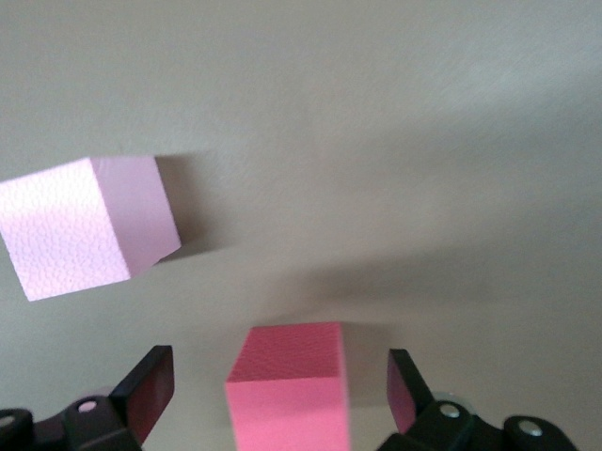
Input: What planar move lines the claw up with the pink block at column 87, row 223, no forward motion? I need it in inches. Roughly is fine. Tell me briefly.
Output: Just 4 inches left and 3 inches up.
